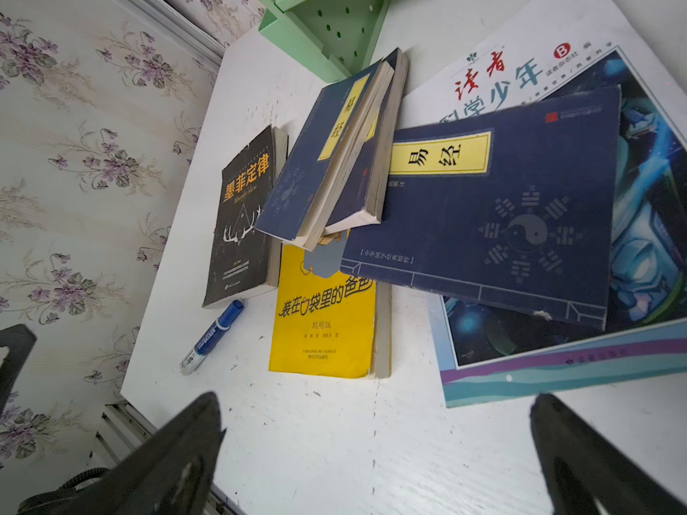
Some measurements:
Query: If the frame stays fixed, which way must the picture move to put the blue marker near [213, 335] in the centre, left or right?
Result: Right
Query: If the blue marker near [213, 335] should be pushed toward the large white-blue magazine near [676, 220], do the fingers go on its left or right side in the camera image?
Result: Left
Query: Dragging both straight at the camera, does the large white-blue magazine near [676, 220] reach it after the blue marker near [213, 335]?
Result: No
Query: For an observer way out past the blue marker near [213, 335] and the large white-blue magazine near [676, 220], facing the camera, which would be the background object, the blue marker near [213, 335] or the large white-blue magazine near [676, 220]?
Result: The large white-blue magazine
